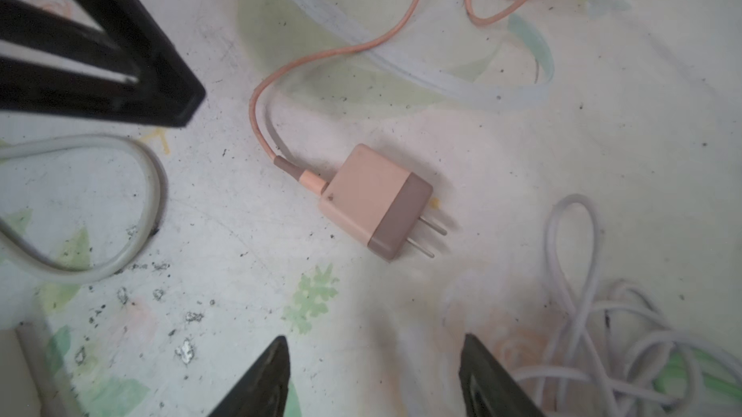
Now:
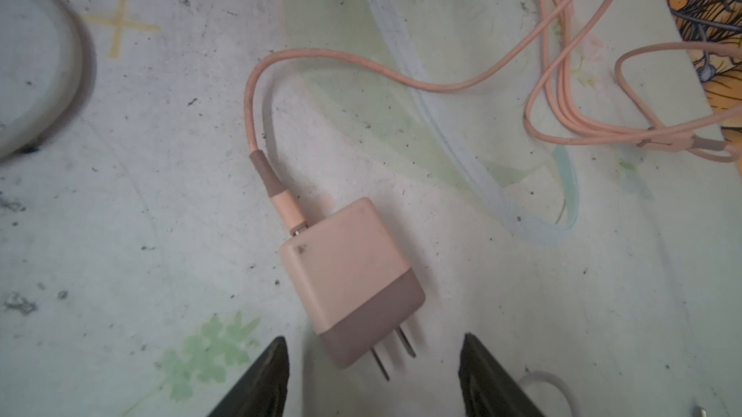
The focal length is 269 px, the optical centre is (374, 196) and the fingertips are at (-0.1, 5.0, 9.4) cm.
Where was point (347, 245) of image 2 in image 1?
[360, 180]
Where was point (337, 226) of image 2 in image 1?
[347, 171]
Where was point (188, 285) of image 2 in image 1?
[277, 264]
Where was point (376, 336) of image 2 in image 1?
[407, 228]
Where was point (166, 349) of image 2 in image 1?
[284, 307]
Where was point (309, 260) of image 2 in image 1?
[339, 202]
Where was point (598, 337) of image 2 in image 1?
[616, 152]
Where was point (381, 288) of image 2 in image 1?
[396, 195]
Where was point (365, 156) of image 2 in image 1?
[353, 121]
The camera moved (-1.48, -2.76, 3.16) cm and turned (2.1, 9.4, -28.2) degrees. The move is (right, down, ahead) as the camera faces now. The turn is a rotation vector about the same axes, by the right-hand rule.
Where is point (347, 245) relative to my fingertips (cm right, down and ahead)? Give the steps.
Same point in image 1: (360, 180)
Lens distortion: small
Without the rotation = (360, 180) rotated by (-2.1, -9.4, 28.2) degrees = (324, 174)
Disparity in y = 174 - 245 = -71 px
Pixels from centre = 174 - 196 = -22 px
Depth = (focal length · move down - pixels from centre · move ahead) / disparity = (269 · (-2.76) - (-22) · 3.16) / (-71) = (-742.44 - (-69.52)) / (-71) = -672.92 / (-71) = 9.5 cm
Right of the camera = (x - centre x) · depth / focal length = (347 - 374) · 9.5 / 269 = -1.0 cm
Down from the camera = (y - centre y) · depth / focal length = (245 - 196) · 9.5 / 269 = 1.7 cm
From the fingertips = (right, down, depth) - fingertips = (-1.0, 1.7, 9.5) - (-0.1, 5.0, 9.4) = (-0.9, -3.3, 0.1) cm
Between the fingers? no
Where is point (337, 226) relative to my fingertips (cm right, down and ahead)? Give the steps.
Same point in image 1: (347, 171)
Lens distortion: small
Without the rotation = (347, 171) rotated by (-2.1, -9.4, 28.2) degrees = (316, 159)
Disparity in y = 159 - 226 = -67 px
Pixels from centre = 159 - 196 = -37 px
Depth = (focal length · move down - pixels from centre · move ahead) / disparity = (269 · (-2.76) - (-37) · 3.16) / (-67) = (-742.44 - (-116.92)) / (-67) = -625.52 / (-67) = 9.3 cm
Right of the camera = (x - centre x) · depth / focal length = (337 - 374) · 9.3 / 269 = -1.3 cm
Down from the camera = (y - centre y) · depth / focal length = (226 - 196) · 9.3 / 269 = 1.0 cm
From the fingertips = (right, down, depth) - fingertips = (-1.3, 1.0, 9.3) - (-0.1, 5.0, 9.4) = (-1.2, -4.0, -0.1) cm
Between the fingers? no
